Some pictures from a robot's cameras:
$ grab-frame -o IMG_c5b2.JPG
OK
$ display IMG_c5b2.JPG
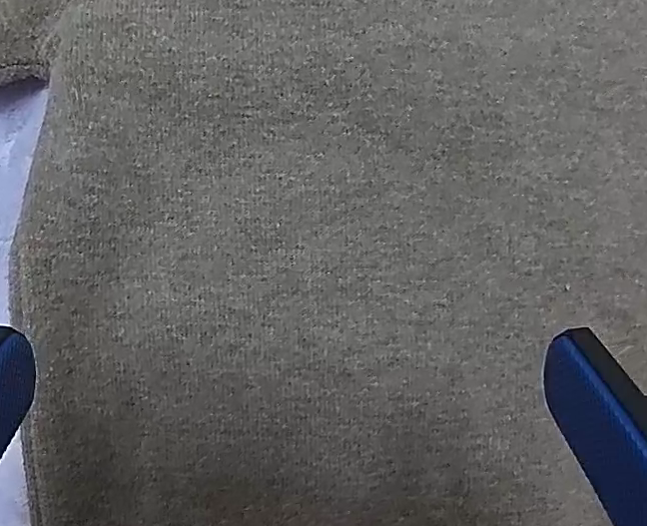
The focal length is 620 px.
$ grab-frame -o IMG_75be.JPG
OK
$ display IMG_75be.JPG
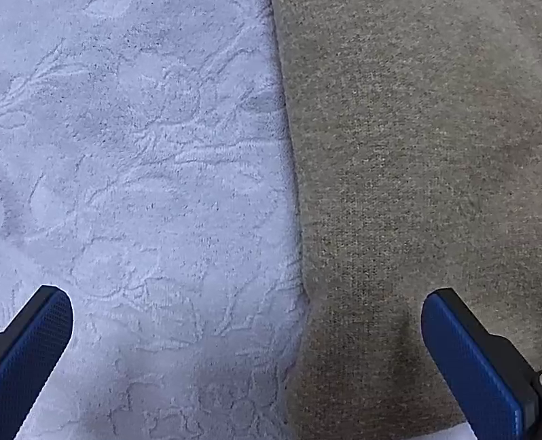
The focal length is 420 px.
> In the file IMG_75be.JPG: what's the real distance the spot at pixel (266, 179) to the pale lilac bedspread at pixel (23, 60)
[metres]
0.166 m
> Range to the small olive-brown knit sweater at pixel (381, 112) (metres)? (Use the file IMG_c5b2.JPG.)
0.213 m
